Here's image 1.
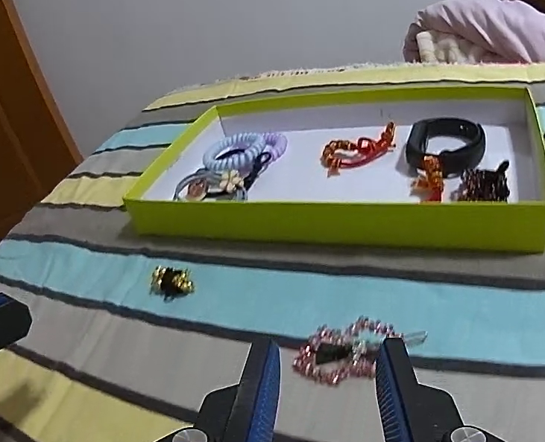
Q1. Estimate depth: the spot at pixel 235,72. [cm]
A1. 138.0

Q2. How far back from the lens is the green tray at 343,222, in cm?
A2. 25.4

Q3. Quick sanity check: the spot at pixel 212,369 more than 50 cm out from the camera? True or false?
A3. false

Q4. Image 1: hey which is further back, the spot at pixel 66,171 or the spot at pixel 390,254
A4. spot at pixel 66,171

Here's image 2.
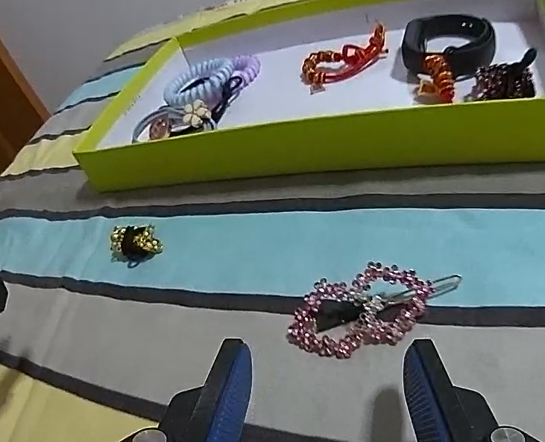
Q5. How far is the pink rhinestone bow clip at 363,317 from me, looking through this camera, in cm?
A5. 15.5

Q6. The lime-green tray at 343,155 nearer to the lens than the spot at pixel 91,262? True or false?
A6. true

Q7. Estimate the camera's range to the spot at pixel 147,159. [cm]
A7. 24.2

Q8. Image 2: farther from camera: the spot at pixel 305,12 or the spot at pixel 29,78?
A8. spot at pixel 29,78

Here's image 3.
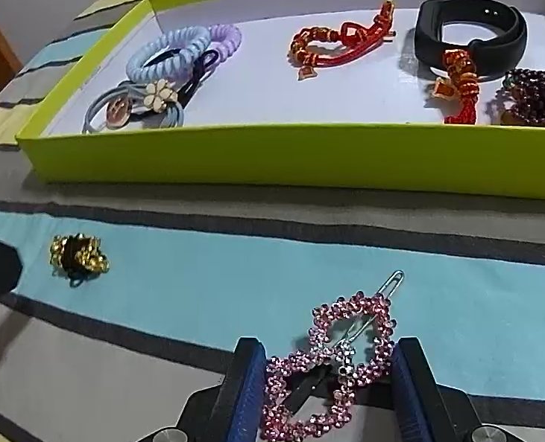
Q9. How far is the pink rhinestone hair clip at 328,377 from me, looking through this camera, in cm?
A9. 12.3

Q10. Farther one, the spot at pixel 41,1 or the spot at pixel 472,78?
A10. spot at pixel 41,1

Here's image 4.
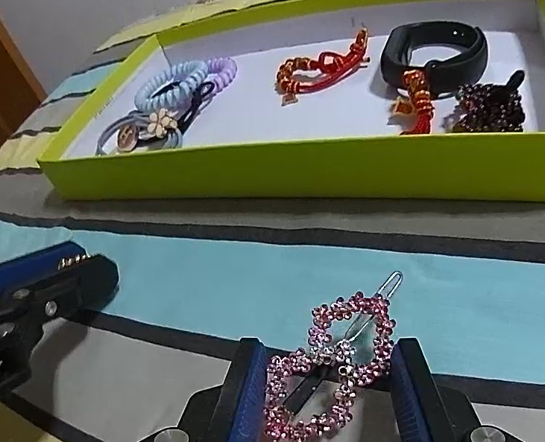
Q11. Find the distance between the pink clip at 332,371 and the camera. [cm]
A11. 12.5

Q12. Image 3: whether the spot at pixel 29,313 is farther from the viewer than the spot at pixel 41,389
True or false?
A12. true

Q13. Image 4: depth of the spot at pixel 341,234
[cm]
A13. 17.5

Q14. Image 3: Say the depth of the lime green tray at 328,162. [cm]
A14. 15.6

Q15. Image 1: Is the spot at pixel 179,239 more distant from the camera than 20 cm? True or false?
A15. true

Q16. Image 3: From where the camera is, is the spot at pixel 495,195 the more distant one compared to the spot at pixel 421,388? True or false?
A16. true

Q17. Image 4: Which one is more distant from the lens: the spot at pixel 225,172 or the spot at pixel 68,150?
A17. spot at pixel 68,150

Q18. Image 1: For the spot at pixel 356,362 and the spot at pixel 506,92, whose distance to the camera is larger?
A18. spot at pixel 506,92

